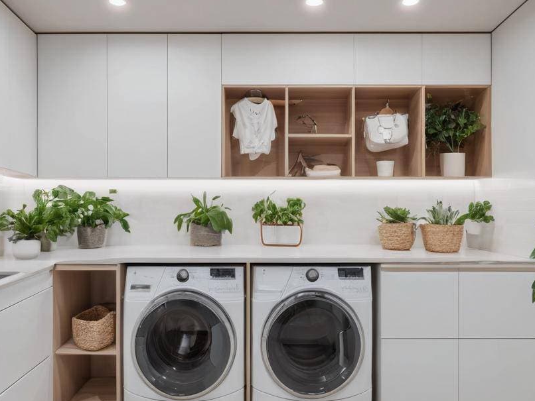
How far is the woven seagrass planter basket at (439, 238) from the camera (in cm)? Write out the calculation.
Edges: (421, 236), (463, 238)
Physical span ≈ 25.7 cm
Span in pixels = √((463 - 421)² + (238 - 236)²) = 42 px
Focal length ≈ 390 px
Distance = focal length × physical span / span in pixels = 390 × 25.7 / 42 = 238.6 cm
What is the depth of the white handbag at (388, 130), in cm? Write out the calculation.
Edges: (363, 132), (408, 132)
Physical span ≈ 30.2 cm
Span in pixels = 408 - 363 = 45 px
Distance = focal length × physical span / span in pixels = 390 × 30.2 / 45 = 261.7 cm
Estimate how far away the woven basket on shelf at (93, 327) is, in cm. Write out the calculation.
Edges: (94, 305), (94, 351)
Physical span ≈ 25.9 cm
Span in pixels = 351 - 305 = 46 px
Distance = focal length × physical span / span in pixels = 390 × 25.9 / 46 = 219.6 cm
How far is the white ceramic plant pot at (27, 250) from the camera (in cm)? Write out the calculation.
Edges: (11, 249), (40, 249)
Physical span ≈ 17.0 cm
Span in pixels = 40 - 11 = 29 px
Distance = focal length × physical span / span in pixels = 390 × 17.0 / 29 = 228.6 cm
